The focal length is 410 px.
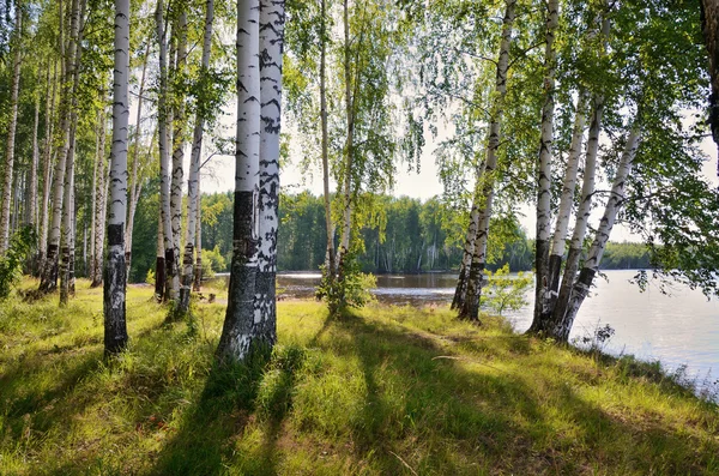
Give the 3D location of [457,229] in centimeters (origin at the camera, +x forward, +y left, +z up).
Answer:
(1512, -363, 31)

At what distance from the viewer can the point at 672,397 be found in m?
5.48

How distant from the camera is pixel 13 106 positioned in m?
12.6

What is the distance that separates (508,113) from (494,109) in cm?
34

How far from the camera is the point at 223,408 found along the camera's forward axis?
12.9 ft

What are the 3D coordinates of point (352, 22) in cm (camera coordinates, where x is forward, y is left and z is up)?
(1341, 22, 712)

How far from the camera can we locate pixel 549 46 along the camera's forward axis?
28.5 ft

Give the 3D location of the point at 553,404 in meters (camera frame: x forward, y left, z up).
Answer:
(4.55, -2.17, -1.86)

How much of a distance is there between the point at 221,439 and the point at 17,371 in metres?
3.35

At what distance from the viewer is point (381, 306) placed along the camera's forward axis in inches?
539

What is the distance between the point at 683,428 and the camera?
14.2 ft

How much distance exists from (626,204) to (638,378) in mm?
3873

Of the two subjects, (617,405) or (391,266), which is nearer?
(617,405)

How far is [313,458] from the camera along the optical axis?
128 inches

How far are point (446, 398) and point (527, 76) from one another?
258 inches

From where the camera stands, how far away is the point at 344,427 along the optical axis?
368 cm

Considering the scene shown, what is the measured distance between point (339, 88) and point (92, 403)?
1271 centimetres

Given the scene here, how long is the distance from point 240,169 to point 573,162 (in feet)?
22.4

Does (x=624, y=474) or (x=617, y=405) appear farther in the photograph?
(x=617, y=405)

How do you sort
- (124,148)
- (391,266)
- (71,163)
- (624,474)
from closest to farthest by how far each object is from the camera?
(624,474) < (124,148) < (71,163) < (391,266)

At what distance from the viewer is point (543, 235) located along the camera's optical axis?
8.91m

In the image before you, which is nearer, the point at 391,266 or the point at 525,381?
the point at 525,381

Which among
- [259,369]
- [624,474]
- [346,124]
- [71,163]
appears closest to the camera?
[624,474]
